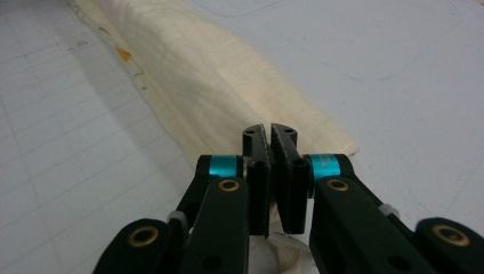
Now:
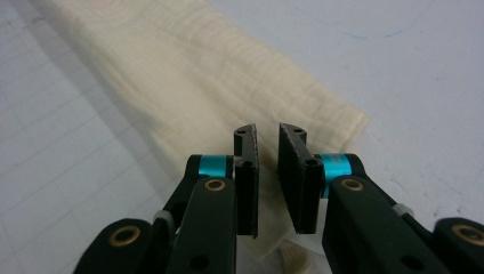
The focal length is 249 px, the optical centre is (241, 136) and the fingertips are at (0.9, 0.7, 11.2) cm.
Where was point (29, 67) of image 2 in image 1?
[72, 82]
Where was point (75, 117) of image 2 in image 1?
[109, 127]
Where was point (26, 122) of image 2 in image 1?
[67, 128]
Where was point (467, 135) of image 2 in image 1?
[445, 167]
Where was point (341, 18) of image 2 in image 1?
[342, 62]
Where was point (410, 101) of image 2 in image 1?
[397, 135]
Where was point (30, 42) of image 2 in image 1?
[74, 62]
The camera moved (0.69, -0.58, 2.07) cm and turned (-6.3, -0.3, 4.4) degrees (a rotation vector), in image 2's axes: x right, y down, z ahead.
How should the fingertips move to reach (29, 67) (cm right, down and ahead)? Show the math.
In image 1: (72, 82)
Lens distortion: small
Without the rotation = (72, 82) rotated by (6.3, 0.3, -4.4) degrees = (64, 66)
Parallax in x = 64 − 29 = 35 px
Pixels from centre = 64 − 241 = -177 px
Depth = (focal length × move right − pixels from centre × move ahead) / parallax = (249 × 0.69 − (-177) × 2.07) / 35 = (171.81 − (-366.39)) / 35 = 538.2 / 35 = 15.4 cm
Right of the camera ≈ -13.3 cm
Down from the camera ≈ -4.3 cm
From the fingertips = (right, down, depth) − fingertips = (-13.3, -4.3, 15.4) − (0.9, 0.7, 11.2) = (-14.2, -5.0, 4.2) cm
Between the fingers? no
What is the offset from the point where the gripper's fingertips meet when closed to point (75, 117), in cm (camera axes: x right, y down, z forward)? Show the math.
In image 1: (109, 127)
Lens distortion: small
Without the rotation = (109, 127) rotated by (6.3, 0.3, -4.4) degrees = (108, 110)
Parallax in x = 108 − 75 = 33 px
Pixels from centre = 108 − 241 = -133 px
Depth = (focal length × move right − pixels from centre × move ahead) / parallax = (249 × 0.69 − (-133) × 2.07) / 33 = (171.81 − (-275.31)) / 33 = 447.12 / 33 = 13.5 cm
Right of the camera = (x − centre x) × depth / focal length = (75 − 241) × 13.5 / 249 = -9.0 cm
Down from the camera = (y − centre y) × depth / focal length = (117 − 136) × 13.5 / 249 = -1.0 cm
From the fingertips = (right, down, depth) − fingertips = (-9.0, -1.0, 13.5) − (0.9, 0.7, 11.2) = (-9.9, -1.7, 2.3) cm
Between the fingers? no
